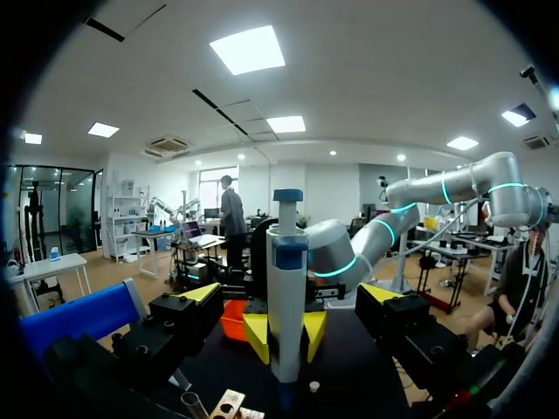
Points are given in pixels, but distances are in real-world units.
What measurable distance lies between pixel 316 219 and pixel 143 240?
4.834 meters

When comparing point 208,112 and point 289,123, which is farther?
point 289,123

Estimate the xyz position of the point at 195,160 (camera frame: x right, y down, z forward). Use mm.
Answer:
(-2590, -1628, 4520)

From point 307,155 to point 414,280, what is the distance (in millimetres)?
3765

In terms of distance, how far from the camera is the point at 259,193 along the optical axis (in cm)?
538.8

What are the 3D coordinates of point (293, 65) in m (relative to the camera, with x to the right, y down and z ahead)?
(0.058, -1.599, 1.452)

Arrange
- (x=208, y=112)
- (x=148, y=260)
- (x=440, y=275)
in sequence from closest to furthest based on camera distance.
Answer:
(x=208, y=112) → (x=440, y=275) → (x=148, y=260)

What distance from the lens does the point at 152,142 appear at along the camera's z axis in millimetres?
2954

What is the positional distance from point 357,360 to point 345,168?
5301 millimetres

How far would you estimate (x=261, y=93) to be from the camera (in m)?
1.994

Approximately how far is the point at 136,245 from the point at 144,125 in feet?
6.998

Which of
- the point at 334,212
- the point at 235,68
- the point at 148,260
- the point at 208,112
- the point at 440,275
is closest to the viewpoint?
the point at 235,68

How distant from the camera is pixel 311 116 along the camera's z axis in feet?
8.758

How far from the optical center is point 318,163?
17.084 ft

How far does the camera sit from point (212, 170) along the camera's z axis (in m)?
5.700

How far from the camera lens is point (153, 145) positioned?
10.128ft

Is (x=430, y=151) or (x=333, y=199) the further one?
(x=333, y=199)

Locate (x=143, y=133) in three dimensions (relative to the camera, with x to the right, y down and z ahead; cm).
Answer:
(-272.8, -161.6, 241.9)

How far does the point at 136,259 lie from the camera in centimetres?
306.9

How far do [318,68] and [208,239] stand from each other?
2405mm

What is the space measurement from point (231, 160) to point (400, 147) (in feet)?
14.131

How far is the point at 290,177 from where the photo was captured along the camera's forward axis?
17.343 feet

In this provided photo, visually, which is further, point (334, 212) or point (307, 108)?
point (334, 212)
